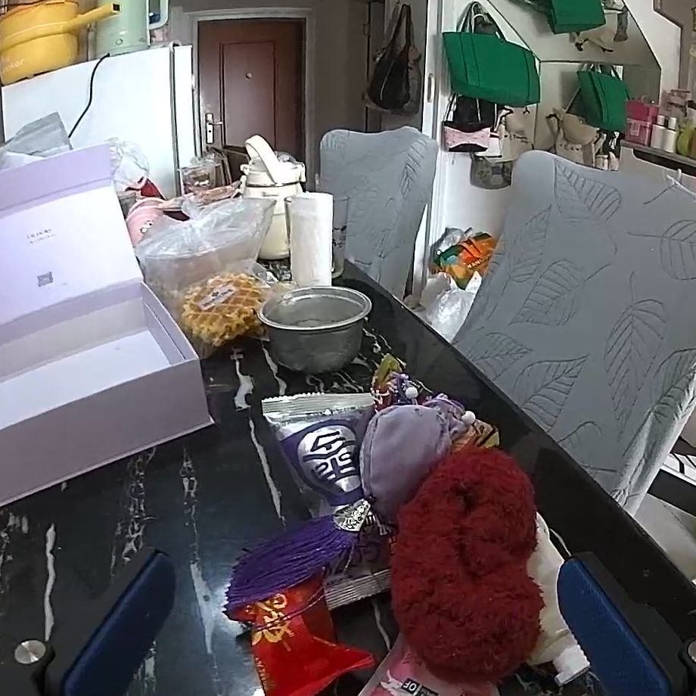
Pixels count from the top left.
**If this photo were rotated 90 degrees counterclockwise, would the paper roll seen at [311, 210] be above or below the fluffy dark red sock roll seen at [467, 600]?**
below

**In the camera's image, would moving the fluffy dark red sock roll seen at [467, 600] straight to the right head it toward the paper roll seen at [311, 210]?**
no

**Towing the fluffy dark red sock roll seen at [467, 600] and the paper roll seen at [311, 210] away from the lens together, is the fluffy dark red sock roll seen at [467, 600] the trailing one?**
yes

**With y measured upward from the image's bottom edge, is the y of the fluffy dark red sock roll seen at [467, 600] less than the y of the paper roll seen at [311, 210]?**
yes

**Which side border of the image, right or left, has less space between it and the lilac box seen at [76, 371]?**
left

